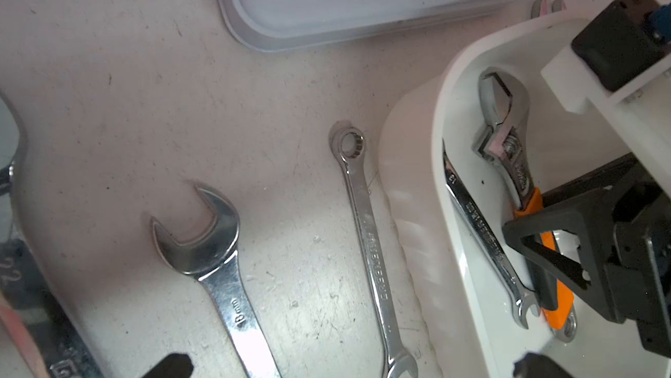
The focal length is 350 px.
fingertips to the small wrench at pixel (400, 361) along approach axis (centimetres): 8
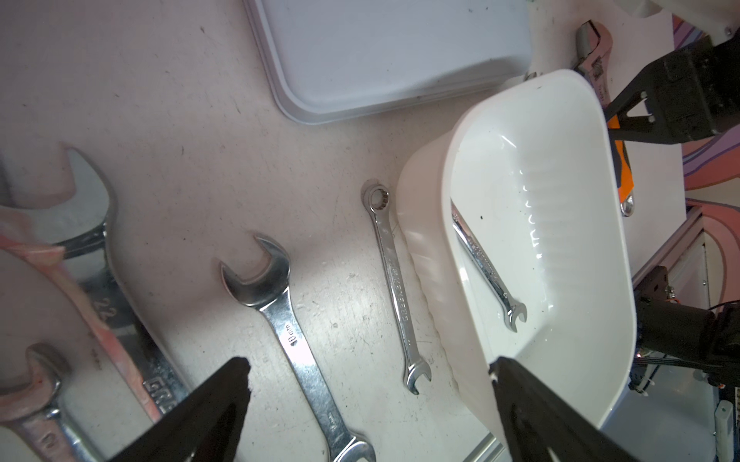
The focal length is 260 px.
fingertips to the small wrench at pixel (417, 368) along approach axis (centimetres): 7
